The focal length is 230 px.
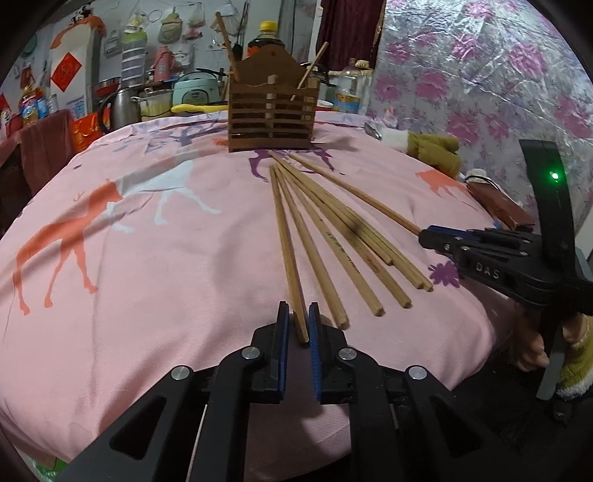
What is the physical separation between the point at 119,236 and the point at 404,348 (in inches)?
9.29

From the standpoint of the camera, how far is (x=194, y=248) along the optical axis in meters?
0.16

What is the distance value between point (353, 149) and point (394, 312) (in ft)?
1.19

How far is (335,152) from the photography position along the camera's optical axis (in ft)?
1.20

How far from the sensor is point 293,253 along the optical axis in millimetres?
169

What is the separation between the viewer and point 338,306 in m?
0.13

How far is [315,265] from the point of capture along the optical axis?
0.524ft

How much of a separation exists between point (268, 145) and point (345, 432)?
379 millimetres

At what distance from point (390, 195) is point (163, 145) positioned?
41.0 centimetres

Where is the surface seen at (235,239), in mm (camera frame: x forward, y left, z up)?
(173, 48, 10)

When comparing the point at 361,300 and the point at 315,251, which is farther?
the point at 315,251

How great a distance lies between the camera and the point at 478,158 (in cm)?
43.1

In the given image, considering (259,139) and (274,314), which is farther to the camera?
(259,139)

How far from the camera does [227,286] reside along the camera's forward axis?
13.8 centimetres

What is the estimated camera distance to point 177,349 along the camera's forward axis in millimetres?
100

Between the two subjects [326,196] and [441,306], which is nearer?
[441,306]

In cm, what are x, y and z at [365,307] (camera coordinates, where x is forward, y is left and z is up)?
(13.7, -4.3, -3.5)
